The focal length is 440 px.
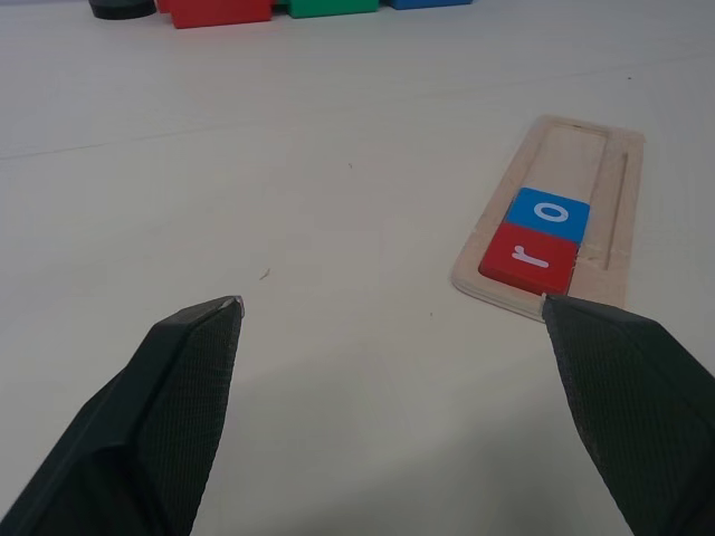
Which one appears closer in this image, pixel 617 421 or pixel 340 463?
pixel 617 421

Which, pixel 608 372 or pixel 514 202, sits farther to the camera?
pixel 514 202

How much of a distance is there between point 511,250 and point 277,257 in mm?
95

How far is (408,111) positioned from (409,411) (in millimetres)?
226

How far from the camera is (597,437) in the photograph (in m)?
0.080

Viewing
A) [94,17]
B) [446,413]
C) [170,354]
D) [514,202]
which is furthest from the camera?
[94,17]

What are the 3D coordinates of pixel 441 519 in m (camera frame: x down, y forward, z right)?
(0.061, 0.106, 0.021)

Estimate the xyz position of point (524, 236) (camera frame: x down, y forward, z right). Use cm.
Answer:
(-1.4, 18.2, 6.9)

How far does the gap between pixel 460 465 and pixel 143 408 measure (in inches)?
3.31

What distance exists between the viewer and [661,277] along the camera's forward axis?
0.583 feet

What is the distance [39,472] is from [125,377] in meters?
0.015

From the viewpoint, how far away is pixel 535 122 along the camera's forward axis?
0.925 ft

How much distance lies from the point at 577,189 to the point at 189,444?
0.717 feet

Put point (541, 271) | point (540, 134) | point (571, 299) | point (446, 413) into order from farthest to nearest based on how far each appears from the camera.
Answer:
point (540, 134) > point (541, 271) > point (446, 413) > point (571, 299)

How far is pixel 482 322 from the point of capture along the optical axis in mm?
161

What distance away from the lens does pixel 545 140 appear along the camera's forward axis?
0.863 ft

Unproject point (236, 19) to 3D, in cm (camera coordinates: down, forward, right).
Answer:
(-25.6, 44.5, -12.3)

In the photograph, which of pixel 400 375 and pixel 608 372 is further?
pixel 400 375

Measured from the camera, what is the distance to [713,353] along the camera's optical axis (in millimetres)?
149

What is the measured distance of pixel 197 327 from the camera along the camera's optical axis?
0.256 feet

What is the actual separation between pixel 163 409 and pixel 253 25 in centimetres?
47.9

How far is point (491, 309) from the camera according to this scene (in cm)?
16.6

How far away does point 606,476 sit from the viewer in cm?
7.7
